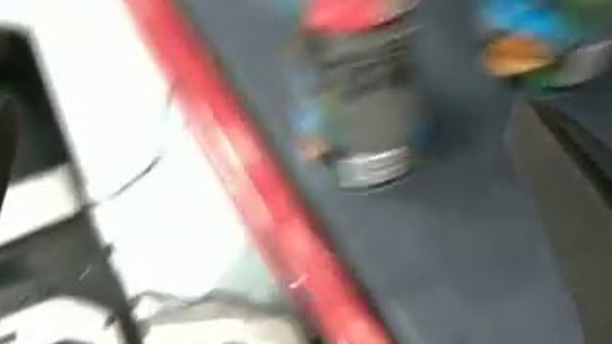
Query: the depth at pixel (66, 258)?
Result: 52.2 cm.
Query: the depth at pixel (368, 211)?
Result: 34.8 cm.
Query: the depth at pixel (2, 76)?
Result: 59.2 cm.
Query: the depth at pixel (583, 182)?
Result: 10.3 cm.
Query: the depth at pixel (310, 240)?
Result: 34.7 cm.
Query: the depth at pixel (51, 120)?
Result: 57.9 cm.
